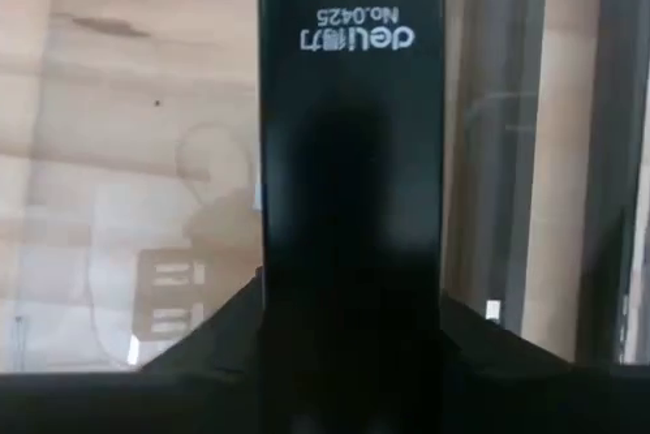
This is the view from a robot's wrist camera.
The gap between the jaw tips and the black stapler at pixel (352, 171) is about 47 millimeters.
